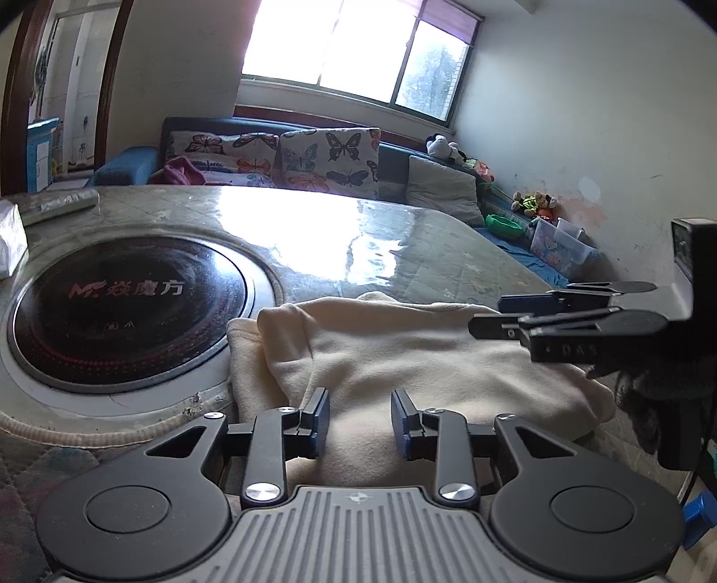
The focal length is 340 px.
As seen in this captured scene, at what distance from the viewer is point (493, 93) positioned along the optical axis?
2.310m

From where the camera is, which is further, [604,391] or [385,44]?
[385,44]

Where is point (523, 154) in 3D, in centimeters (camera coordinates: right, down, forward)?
(128.4, -127.4, 218.5)

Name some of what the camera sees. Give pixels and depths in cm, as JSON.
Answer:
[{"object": "round black cooktop", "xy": [129, 314], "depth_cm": 21.5}, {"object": "cream garment", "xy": [403, 358], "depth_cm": 22.1}]

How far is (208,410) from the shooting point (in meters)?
0.167

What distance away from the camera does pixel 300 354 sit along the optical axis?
0.200m

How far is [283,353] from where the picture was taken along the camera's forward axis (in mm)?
197

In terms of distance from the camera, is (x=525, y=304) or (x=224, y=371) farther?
(x=525, y=304)

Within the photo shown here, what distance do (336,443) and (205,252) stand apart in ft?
0.866

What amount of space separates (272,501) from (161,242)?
0.347 m

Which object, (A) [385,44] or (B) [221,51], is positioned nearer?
(B) [221,51]

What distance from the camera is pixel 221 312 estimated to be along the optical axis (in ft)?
0.819

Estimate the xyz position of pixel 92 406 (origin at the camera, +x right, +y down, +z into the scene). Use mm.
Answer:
(-157, 53, 143)

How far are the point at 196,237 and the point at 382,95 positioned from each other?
9.391 feet

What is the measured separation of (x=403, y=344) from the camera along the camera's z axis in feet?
0.775

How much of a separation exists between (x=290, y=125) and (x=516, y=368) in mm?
2012

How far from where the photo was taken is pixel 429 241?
516 millimetres

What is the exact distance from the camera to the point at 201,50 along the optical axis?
124.0cm
